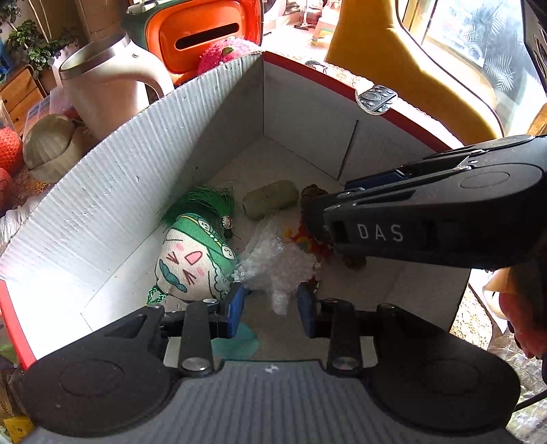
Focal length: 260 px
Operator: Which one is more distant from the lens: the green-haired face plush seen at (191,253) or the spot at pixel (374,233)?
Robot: green-haired face plush seen at (191,253)
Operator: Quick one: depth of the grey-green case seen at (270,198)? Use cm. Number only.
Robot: 22.2
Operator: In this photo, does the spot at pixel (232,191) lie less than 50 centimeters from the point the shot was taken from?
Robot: yep
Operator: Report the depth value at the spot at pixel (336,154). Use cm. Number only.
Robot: 22.5
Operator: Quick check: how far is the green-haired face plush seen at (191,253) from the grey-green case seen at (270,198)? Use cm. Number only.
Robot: 8.8
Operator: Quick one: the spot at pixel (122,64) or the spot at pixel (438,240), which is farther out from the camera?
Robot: spot at pixel (122,64)
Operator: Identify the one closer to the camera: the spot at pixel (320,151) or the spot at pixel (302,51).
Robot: spot at pixel (320,151)
